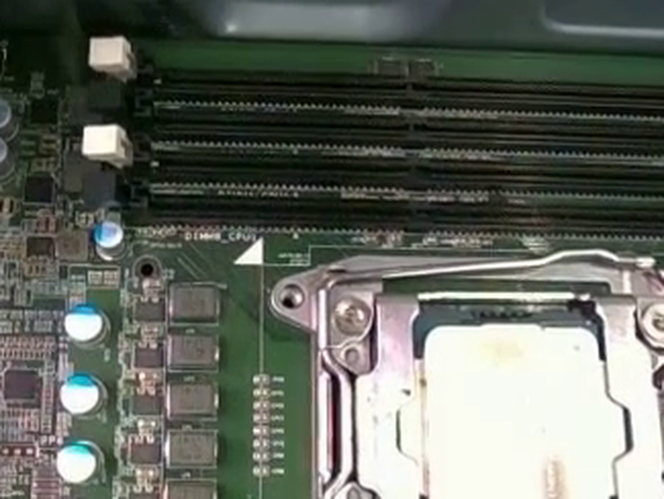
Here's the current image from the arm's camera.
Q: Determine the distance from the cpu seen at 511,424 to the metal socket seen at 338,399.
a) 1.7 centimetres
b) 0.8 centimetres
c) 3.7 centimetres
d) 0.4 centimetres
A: c)
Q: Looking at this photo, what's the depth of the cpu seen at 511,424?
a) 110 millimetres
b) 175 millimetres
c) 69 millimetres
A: b)
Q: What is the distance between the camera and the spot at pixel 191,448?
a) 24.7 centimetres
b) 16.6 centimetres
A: b)
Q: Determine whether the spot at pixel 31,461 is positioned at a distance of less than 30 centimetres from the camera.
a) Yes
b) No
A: a)
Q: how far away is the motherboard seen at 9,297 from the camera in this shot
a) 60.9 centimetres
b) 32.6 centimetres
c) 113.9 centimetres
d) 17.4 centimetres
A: d)
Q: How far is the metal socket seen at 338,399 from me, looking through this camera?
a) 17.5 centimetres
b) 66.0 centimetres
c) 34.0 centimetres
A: a)
